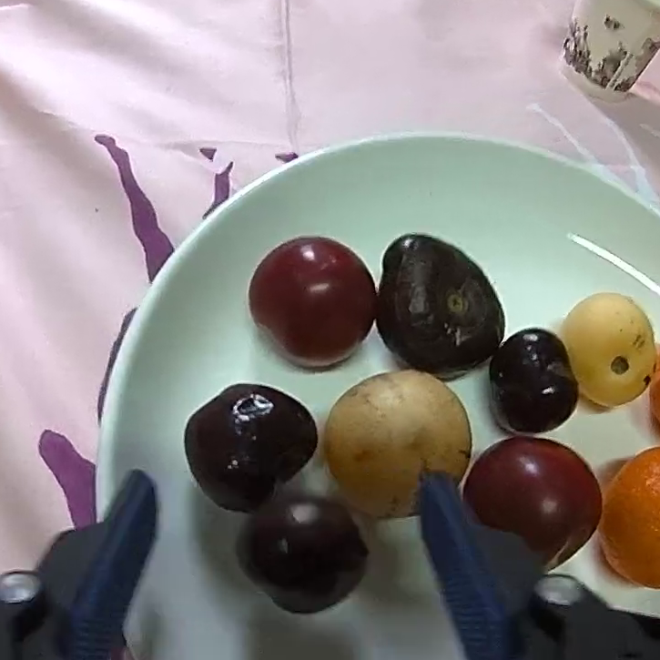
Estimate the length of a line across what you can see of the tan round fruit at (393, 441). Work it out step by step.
True size: about 4.0 cm
Opposite edges: (336, 484), (456, 395)
Apparent size = sqrt((456 - 336)^2 + (484 - 395)^2) = 149 px
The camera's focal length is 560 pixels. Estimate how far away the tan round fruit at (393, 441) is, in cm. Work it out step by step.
Depth = focal length * true size / apparent size = 560 * 4.0 / 149 = 15.0 cm
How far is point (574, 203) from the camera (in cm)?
21.0
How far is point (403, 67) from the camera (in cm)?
29.1
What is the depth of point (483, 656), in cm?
6.8
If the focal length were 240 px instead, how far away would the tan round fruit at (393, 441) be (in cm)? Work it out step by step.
Depth = focal length * true size / apparent size = 240 * 4.0 / 149 = 6.4 cm
